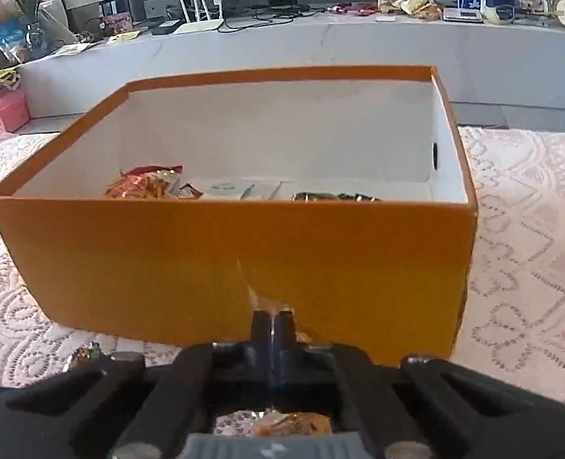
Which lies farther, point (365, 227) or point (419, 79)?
point (419, 79)

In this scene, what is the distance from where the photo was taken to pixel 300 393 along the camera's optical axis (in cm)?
8.8

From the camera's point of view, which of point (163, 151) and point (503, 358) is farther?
point (163, 151)

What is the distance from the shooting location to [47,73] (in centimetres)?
187.5

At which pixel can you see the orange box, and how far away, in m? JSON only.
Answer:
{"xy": [244, 266], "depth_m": 0.236}

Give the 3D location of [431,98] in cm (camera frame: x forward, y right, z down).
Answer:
(36.5, 12.6, -11.0)

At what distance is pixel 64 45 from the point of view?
1944 millimetres

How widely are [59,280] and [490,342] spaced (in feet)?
0.93

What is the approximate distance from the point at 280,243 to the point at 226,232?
2.7cm

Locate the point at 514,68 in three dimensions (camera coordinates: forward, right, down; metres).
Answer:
(1.422, 0.829, -0.564)

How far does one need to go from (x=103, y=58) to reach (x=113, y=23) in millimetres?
311

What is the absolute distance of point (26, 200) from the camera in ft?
0.81

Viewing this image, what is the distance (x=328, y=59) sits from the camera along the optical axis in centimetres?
160.4

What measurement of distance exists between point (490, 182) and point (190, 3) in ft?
5.74

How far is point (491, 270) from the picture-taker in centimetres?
31.7

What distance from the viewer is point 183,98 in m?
0.41

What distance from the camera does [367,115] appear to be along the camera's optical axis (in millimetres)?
387

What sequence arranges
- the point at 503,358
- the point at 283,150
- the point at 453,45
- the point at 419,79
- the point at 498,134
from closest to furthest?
1. the point at 503,358
2. the point at 419,79
3. the point at 283,150
4. the point at 498,134
5. the point at 453,45
